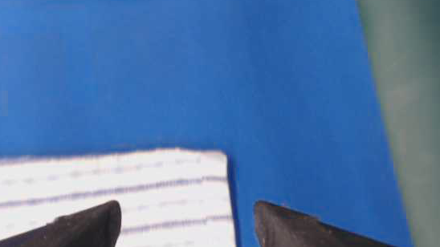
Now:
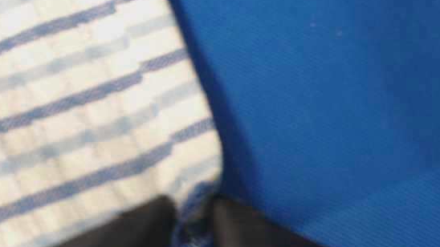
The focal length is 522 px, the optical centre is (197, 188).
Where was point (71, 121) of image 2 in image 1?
out of view
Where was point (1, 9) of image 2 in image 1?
[157, 214]
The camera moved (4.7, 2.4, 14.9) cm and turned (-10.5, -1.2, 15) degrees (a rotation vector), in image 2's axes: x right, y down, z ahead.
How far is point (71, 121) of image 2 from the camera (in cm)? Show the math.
In image 1: out of view, so can't triangulate
Estimated depth ≈ 18.4 cm
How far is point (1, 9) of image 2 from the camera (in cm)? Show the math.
In image 1: (157, 214)
Lens distortion: small
Without the rotation = (157, 214) rotated by (10.5, 1.2, -15) degrees = (163, 127)
Shift in x = 163 − 1 = 162 px
Pixels from centre = 163 − 197 = -34 px
Depth = (focal length × move right − pixels from centre × move ahead) ÷ shift = (522 × 4.7 − (-34) × 14.9) ÷ 162 = (2453.4 − (-506.6)) ÷ 162 = 2960 ÷ 162 = 18.3 cm
